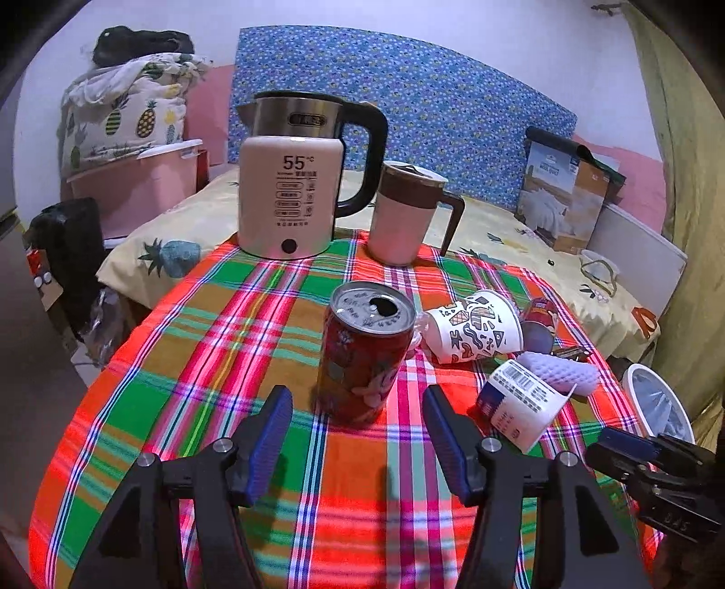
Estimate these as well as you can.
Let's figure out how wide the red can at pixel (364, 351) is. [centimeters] About 4.5 cm.
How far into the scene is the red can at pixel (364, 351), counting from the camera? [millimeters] I'd estimate 140 mm.
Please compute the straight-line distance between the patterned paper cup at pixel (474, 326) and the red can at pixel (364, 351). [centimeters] Somewhere around 13.0 cm.
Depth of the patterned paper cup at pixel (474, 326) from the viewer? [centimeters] Its depth is about 22.7 cm.
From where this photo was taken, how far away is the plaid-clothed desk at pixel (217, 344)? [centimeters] Approximately 21.3 cm.
